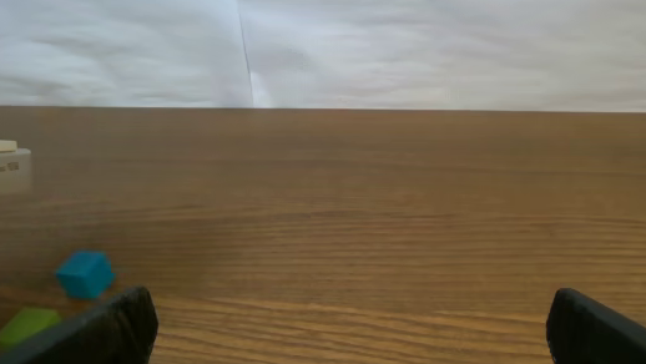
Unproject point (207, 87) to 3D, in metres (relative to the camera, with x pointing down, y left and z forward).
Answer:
(-0.149, 0.181, 0.658)

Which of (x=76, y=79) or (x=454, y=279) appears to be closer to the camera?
(x=454, y=279)

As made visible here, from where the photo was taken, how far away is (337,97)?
630 millimetres

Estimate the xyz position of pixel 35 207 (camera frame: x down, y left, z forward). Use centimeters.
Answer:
(2.8, 31.1, 46.1)

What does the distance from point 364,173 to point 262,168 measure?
4.86 inches

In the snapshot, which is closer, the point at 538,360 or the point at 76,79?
the point at 538,360

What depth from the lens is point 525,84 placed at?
56.6cm

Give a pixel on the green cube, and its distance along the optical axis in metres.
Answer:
(26, 325), 0.290 metres

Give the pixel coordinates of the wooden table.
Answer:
[452, 203]

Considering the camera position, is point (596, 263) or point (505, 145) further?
point (505, 145)

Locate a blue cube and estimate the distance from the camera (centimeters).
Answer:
(84, 273), 33.2 centimeters

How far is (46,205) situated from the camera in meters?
0.464

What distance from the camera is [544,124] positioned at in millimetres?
545

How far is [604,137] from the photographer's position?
50.4 cm

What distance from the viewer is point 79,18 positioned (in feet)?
2.065

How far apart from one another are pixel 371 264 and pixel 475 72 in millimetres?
364

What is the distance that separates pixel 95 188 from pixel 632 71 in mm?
705

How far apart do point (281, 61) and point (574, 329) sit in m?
0.581

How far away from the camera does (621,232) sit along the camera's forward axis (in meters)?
0.356

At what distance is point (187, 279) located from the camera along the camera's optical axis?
351 millimetres
